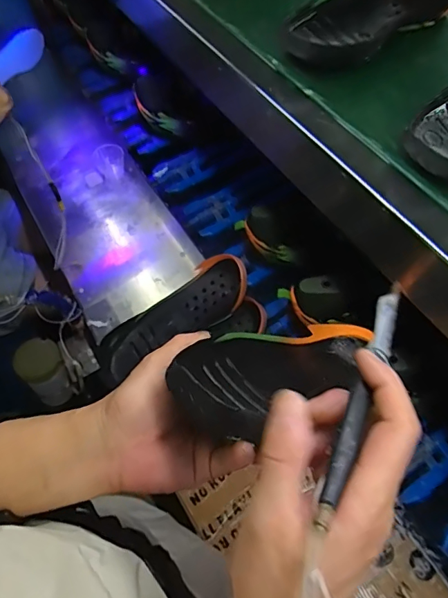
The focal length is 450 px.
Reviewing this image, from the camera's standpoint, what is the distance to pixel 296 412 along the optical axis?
0.233 meters

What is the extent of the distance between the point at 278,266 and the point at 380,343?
0.545 metres

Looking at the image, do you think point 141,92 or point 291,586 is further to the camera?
point 141,92

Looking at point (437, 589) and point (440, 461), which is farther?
point (440, 461)

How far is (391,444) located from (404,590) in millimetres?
444

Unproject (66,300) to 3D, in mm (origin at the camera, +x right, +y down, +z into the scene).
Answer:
(-251, 1, 712)

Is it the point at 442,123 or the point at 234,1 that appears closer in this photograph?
the point at 442,123

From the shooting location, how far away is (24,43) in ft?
2.628

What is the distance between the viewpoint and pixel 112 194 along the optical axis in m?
0.883

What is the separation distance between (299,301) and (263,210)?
16.1 cm

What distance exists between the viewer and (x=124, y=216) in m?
0.861

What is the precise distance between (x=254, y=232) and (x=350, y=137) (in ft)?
1.102

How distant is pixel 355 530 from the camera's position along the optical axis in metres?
0.218

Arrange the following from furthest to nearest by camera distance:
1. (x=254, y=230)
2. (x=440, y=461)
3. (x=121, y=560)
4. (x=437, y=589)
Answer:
1. (x=254, y=230)
2. (x=440, y=461)
3. (x=437, y=589)
4. (x=121, y=560)

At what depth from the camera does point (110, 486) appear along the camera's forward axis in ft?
1.059

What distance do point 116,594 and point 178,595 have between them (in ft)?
0.251

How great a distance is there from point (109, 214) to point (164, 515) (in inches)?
21.08

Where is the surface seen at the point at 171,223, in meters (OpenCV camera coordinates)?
(-0.100, -0.145, 0.846)

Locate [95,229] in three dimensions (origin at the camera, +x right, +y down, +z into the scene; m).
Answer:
(-0.247, -0.134, 0.846)

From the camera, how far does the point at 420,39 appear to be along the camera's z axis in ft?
1.514

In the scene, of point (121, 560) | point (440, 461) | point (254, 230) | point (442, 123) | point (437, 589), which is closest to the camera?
point (121, 560)

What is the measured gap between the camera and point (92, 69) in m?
1.061

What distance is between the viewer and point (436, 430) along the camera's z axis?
2.174ft
